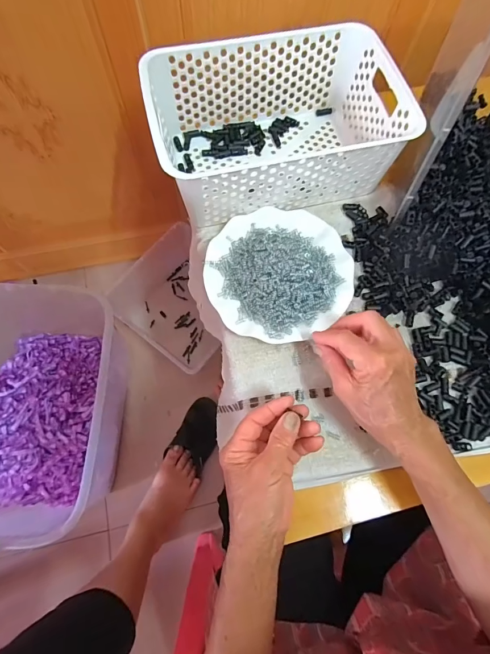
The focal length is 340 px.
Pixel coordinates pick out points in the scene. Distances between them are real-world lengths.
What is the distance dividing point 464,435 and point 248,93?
0.530 metres

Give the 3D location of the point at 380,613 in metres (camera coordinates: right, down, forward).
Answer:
(0.143, 0.304, 0.360)

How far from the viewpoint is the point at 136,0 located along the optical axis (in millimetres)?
448

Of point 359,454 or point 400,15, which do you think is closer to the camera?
point 359,454

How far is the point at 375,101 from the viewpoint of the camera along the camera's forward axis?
462 mm

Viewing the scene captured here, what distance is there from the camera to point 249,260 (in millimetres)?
419

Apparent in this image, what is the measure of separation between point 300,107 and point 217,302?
355 mm

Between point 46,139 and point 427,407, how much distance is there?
728 mm

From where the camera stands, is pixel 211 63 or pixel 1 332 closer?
pixel 211 63

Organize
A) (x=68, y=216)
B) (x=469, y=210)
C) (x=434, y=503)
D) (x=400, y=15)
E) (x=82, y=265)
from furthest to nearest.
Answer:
(x=82, y=265) > (x=68, y=216) > (x=400, y=15) > (x=469, y=210) > (x=434, y=503)

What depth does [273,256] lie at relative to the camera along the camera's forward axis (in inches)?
15.86

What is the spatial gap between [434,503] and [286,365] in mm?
195

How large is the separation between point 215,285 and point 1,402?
0.638 m

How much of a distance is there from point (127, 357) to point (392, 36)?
0.838 m

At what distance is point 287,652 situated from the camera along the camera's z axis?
1.154 feet

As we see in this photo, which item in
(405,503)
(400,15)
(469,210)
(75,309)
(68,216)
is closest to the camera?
(405,503)

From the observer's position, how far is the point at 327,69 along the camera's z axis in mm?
488

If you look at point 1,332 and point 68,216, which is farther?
point 1,332

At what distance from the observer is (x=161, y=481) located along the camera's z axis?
29.52 inches

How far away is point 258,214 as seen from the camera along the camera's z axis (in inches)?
18.04

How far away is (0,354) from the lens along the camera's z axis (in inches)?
35.93

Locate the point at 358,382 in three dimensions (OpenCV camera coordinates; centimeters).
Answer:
(10.9, 5.3, 32.6)

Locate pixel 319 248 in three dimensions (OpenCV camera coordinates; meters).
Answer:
(0.095, -0.100, 0.437)
